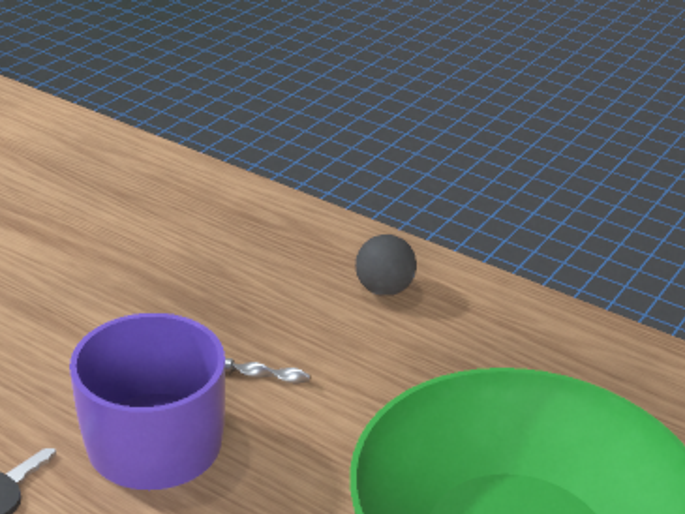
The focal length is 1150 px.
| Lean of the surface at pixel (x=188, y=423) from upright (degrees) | 1 |
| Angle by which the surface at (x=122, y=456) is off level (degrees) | 87 |
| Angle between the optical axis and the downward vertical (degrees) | 55 |
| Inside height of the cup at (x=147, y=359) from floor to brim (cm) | 4.1 |
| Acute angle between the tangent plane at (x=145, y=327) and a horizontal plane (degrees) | 88 |
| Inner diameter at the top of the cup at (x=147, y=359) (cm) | 5.6 |
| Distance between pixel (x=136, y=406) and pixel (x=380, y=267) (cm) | 13.5 |
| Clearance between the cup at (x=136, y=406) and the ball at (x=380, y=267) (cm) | 10.5 |
